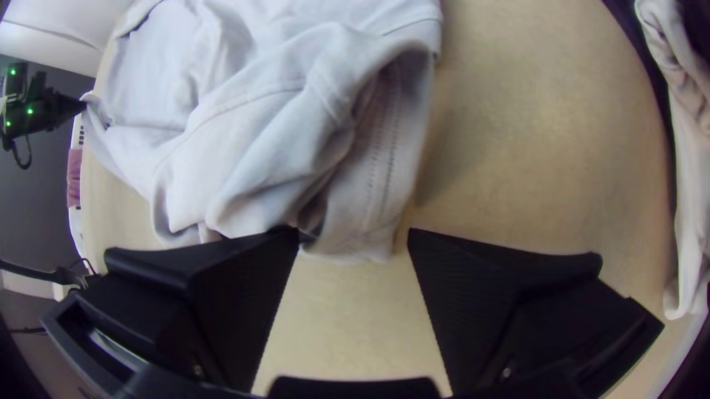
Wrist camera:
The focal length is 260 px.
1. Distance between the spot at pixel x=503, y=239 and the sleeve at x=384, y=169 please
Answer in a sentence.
The sleeve at x=384, y=169 lies at a distance from the spot at pixel x=503, y=239 of about 75 mm.
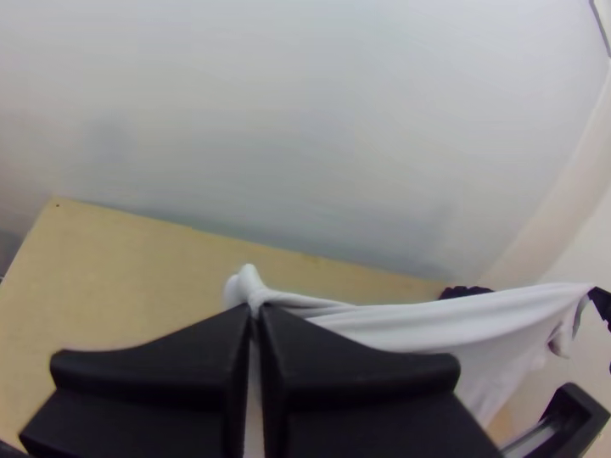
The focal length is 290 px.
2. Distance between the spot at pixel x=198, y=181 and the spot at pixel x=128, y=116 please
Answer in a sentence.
The spot at pixel x=128, y=116 lies at a distance from the spot at pixel x=198, y=181 of about 184 mm.
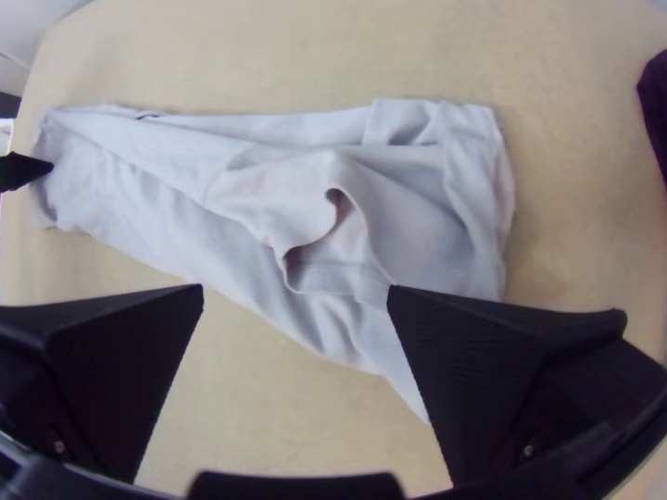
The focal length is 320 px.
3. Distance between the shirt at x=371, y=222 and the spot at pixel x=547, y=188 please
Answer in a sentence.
The spot at pixel x=547, y=188 lies at a distance from the shirt at x=371, y=222 of about 138 mm.
